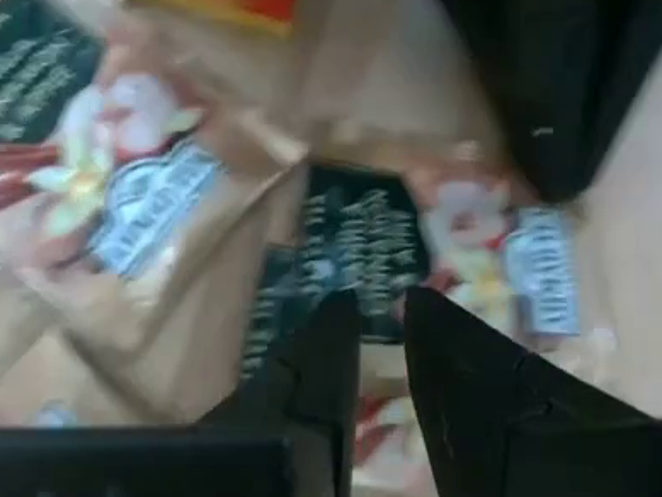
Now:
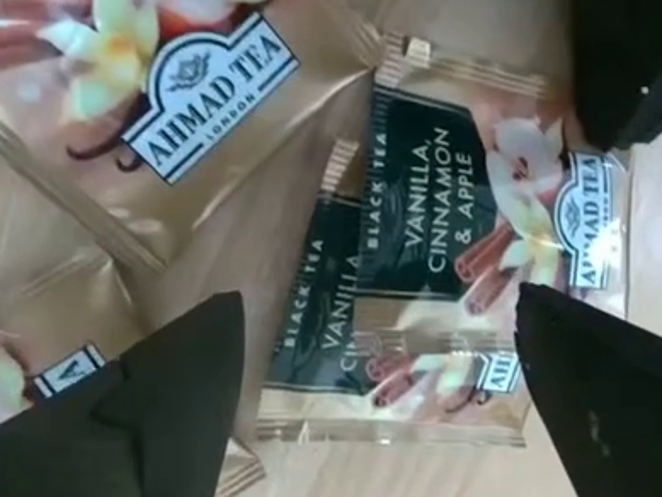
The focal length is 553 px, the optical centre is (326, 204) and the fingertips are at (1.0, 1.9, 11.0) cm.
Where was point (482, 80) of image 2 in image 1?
[412, 149]
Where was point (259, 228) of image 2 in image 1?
[215, 309]
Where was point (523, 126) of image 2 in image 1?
[463, 185]
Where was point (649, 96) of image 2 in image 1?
[555, 135]
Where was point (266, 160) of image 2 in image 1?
[218, 247]
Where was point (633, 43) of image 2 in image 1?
[521, 87]
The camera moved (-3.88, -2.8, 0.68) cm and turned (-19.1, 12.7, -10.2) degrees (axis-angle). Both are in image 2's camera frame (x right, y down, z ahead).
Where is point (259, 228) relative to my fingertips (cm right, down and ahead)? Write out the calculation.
Same point in image 1: (215, 309)
Lens distortion: small
Corrected for the turn = (215, 309) rotated by (19.1, -12.7, 10.2) degrees = (78, 89)
Disparity in x = 78 - 259 = -181 px
Pixels from centre = 78 - 326 = -248 px
Depth = (focal length * move right - pixels from centre * move ahead) / disparity = (553 * (-3.88) - (-248) * 0.68) / (-181) = (-2145.64 - (-168.64)) / (-181) = -1977 / (-181) = 10.9 cm
Right of the camera = (x - centre x) * depth / focal length = (259 - 326) * 10.9 / 553 = -1.3 cm
Down from the camera = (y - centre y) * depth / focal length = (228 - 204) * 10.9 / 553 = 0.5 cm
Offset = (right, down, depth) - fingertips = (-1.3, 0.5, 10.9) - (1.0, 1.9, 11.0) = (-2.3, -1.4, -0.1) cm
Would closing now pinch that exact spot? maybe
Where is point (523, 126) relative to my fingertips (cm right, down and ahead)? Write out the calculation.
Same point in image 1: (463, 185)
Lens distortion: small
Corrected for the turn = (463, 185) rotated by (19.1, -12.7, 10.2) degrees = (360, 10)
Disparity in x = 360 - 523 = -163 px
Pixels from centre = 360 - 326 = 34 px
Depth = (focal length * move right - pixels from centre * move ahead) / disparity = (553 * (-3.88) - 34 * 0.68) / (-163) = (-2145.64 - 23.12) / (-163) = -2168.76 / (-163) = 13.3 cm
Right of the camera = (x - centre x) * depth / focal length = (523 - 326) * 13.3 / 553 = 4.7 cm
Down from the camera = (y - centre y) * depth / focal length = (126 - 204) * 13.3 / 553 = -1.9 cm
Offset = (right, down, depth) - fingertips = (4.7, -1.9, 13.3) - (1.0, 1.9, 11.0) = (3.7, -3.8, 2.3) cm
Would closing now pinch that exact spot? no
